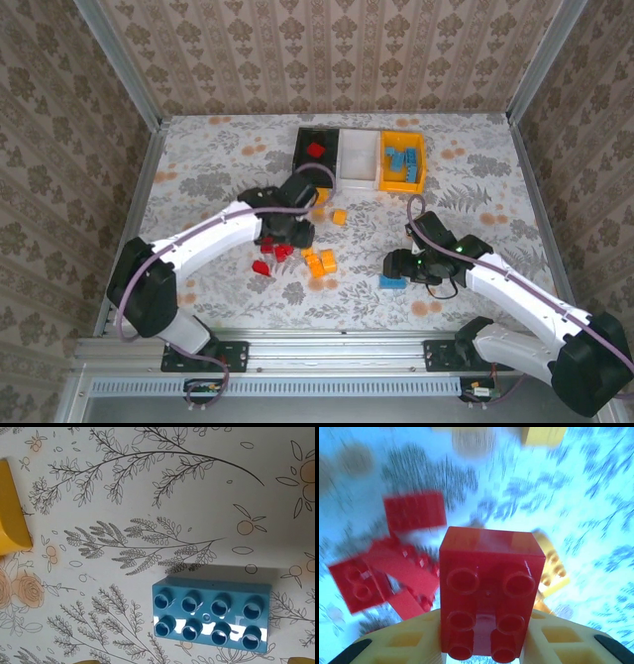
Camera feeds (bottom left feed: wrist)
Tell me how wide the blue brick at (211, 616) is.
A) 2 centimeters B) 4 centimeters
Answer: B
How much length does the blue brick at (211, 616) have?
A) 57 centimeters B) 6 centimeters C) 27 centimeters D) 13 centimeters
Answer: B
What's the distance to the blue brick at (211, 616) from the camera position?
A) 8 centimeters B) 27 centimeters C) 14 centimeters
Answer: C
